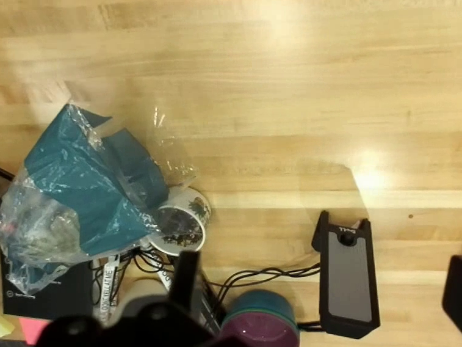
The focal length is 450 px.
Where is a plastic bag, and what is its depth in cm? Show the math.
Location: (86, 194)
Edges: (21, 168), (136, 244)
Apparent size = sqrt((136 - 21)^2 + (244 - 168)^2) = 138 px
True size ≈ 14.5 cm
Distance from the camera = focal length * true size / apparent size = 450 * 14.5 / 138 = 47.3 cm
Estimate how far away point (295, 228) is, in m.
0.610
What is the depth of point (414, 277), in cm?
63.0
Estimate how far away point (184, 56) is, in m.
0.498
